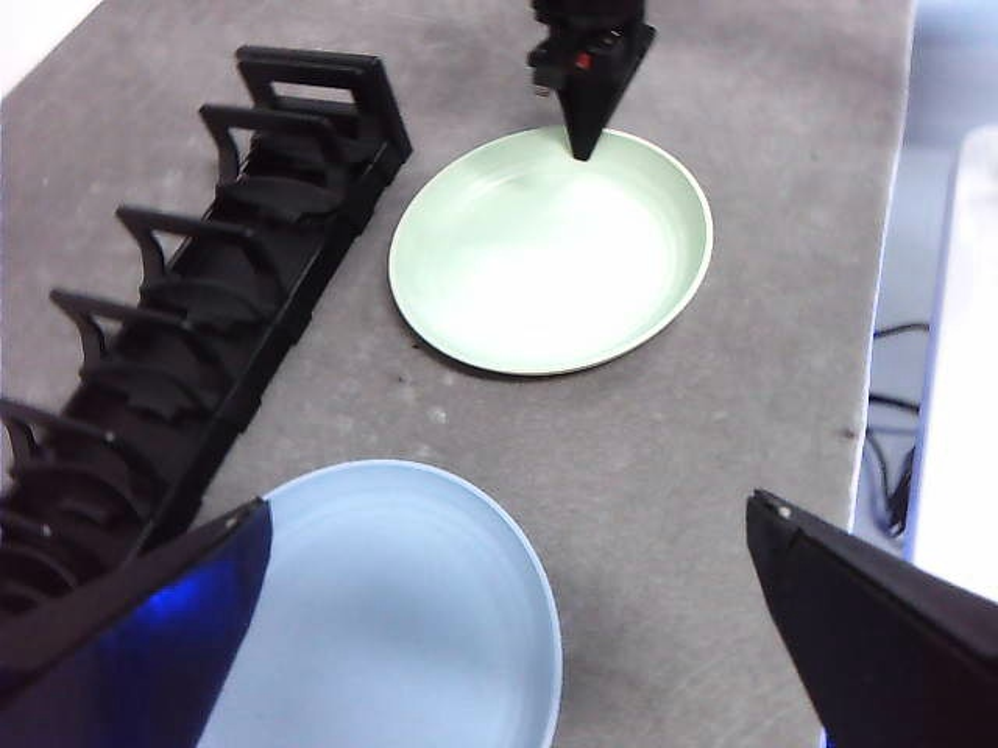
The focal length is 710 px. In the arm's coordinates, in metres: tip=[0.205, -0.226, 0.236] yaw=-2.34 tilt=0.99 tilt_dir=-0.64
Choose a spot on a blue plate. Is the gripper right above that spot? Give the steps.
Blue plate: at (392, 616)
Where the gripper would land: (613, 725)
Offset right in the image ≈ -0.104 m
Offset up in the image ≈ 0.051 m
Image right, in the arm's axes = (cos(yaw), sin(yaw)) = (cos(-2.34), sin(-2.34)) = (-0.696, -0.718)
Image up, in the arm's axes = (-sin(yaw), cos(yaw)) = (0.718, -0.696)
Move = offset right * image right + offset up * image up = -0.104 * (-0.696, -0.718) + 0.051 * (0.718, -0.696) = (0.109, 0.039) m
New position = tip + move = (0.205, -0.226) + (0.109, 0.039) = (0.314, -0.187) m
Distance to move = sqrt(0.109^2 + 0.039^2) = 0.116 m
Lined up (within 0.02 m)? 0.116 >= 0.02, so no
